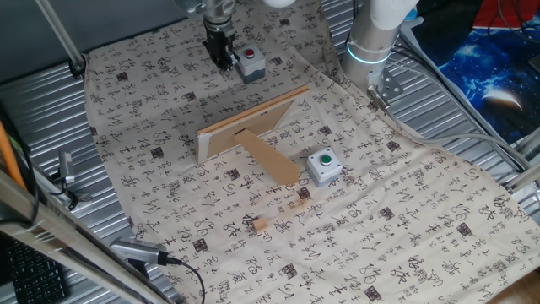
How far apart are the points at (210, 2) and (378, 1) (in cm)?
38.4
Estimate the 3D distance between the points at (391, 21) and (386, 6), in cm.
5.9
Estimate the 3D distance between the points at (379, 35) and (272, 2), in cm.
33.3
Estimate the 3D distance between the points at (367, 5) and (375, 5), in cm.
4.4
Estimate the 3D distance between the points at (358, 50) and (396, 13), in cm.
15.8
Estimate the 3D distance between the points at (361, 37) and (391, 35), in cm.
7.6
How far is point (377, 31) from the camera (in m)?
0.983
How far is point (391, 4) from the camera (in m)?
0.900
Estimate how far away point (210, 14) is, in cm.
91.9
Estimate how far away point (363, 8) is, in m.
0.975
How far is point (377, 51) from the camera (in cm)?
104.2
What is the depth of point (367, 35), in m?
1.004
